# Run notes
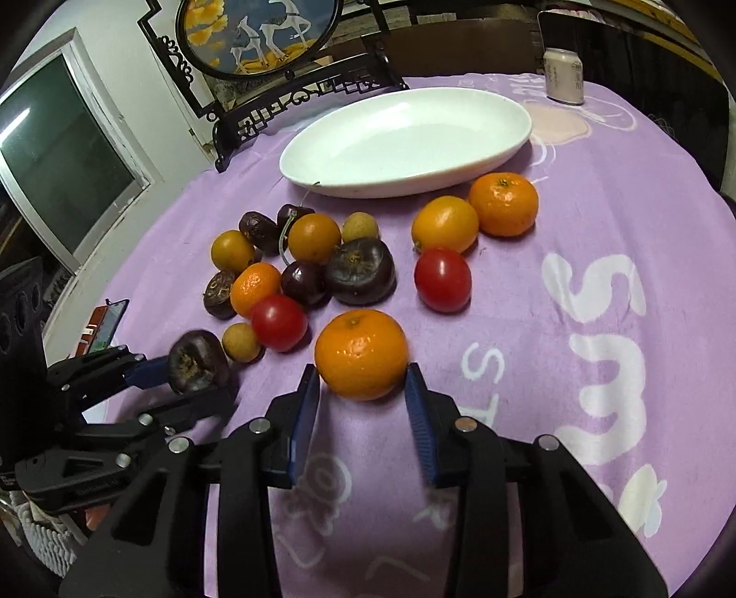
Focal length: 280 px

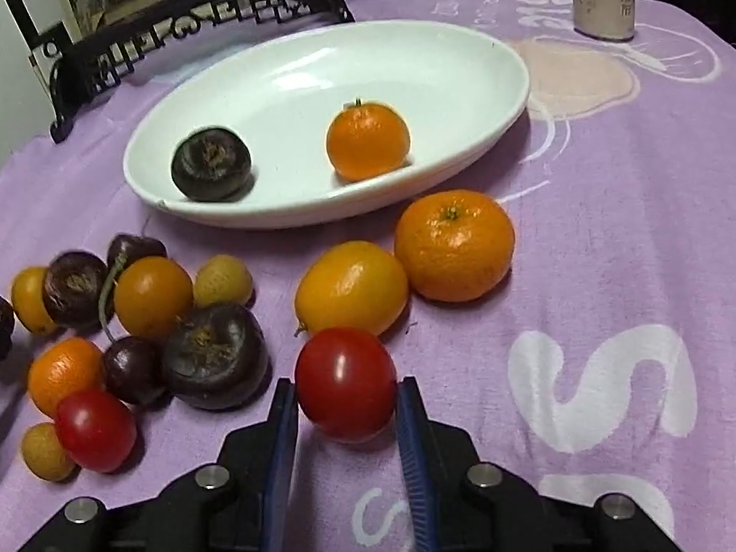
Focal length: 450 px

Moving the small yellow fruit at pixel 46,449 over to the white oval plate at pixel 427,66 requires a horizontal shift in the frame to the right.
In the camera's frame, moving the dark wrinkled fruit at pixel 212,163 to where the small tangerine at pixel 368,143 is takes 80 mm to the right, 2 mm up and 22 mm back.
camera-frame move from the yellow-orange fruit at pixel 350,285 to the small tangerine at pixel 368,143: 8 mm to the right, 65 mm up and 50 mm forward
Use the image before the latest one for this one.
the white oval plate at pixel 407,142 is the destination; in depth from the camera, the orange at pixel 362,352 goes farther
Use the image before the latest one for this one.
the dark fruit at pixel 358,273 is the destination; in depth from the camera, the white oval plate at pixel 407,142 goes closer
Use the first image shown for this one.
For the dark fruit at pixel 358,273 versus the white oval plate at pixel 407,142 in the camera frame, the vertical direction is down.
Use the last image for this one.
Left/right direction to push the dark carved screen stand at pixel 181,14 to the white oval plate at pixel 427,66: right.
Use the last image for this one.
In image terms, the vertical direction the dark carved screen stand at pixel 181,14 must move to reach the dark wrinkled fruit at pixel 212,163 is down.
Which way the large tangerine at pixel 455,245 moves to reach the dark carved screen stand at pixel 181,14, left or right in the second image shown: left.
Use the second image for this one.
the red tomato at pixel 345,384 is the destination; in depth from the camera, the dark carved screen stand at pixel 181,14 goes closer
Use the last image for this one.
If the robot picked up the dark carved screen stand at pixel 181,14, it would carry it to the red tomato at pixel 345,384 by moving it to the right in the frame.
